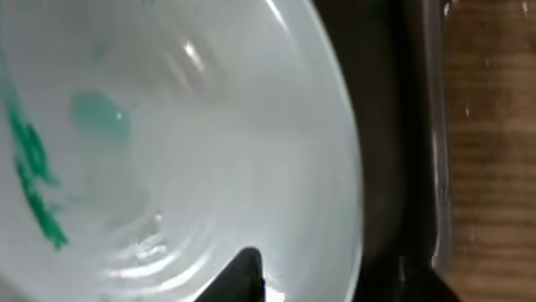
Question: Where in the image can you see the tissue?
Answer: I don't see the tissue anywhere in the frame.

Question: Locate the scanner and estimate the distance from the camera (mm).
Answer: I can't see the scanner here.

